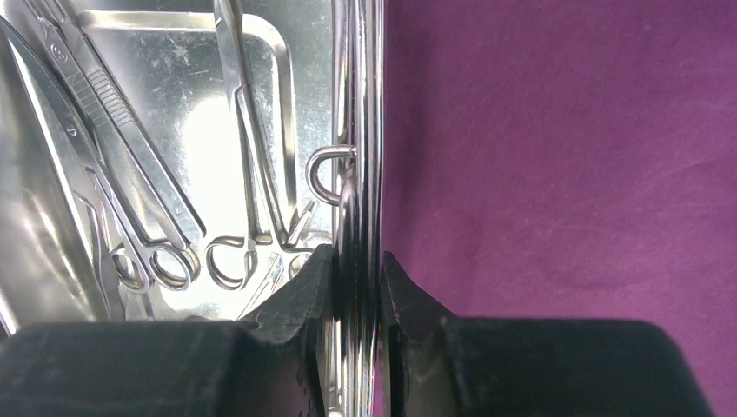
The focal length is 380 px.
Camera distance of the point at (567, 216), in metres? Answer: about 0.166 m
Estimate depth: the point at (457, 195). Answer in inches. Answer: about 6.6 in
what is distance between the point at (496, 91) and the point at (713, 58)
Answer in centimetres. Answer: about 7.4 cm
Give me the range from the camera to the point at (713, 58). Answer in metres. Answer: about 0.132 m
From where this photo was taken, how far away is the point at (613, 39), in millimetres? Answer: about 133 mm
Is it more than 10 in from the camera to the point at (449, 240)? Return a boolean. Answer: false
